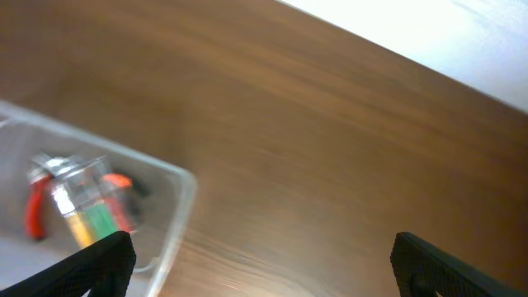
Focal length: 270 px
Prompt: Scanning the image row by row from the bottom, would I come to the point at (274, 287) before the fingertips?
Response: yes

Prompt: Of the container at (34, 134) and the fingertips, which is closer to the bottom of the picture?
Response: the fingertips

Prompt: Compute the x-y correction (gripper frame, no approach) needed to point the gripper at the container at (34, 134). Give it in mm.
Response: left: 320 mm, then down: 67 mm

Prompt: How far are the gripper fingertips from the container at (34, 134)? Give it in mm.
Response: 425 mm

